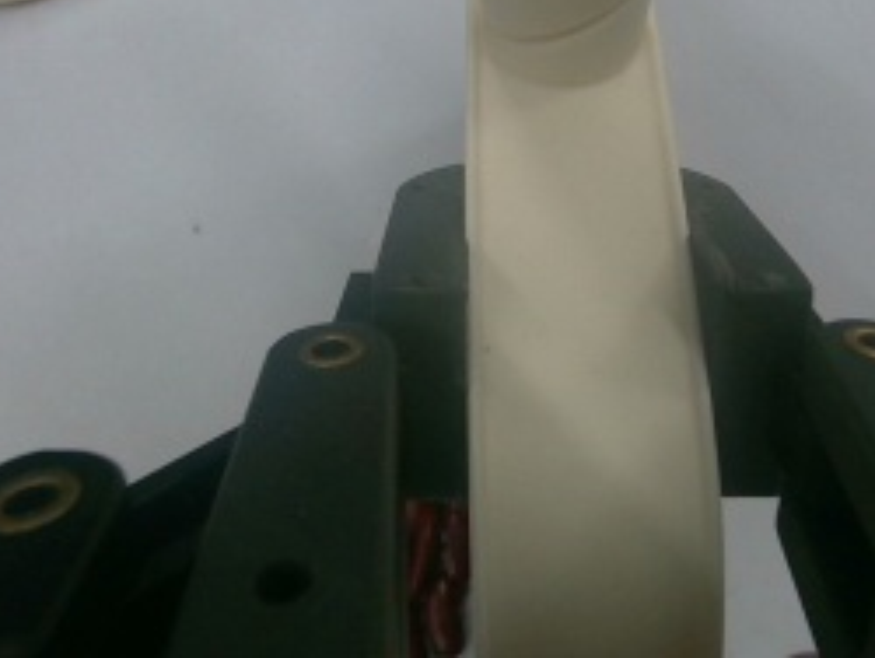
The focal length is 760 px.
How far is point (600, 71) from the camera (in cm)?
9.8
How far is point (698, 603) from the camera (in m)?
0.071
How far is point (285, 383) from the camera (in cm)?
7.0
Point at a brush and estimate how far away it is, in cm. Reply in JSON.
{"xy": [575, 397], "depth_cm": 7.9}
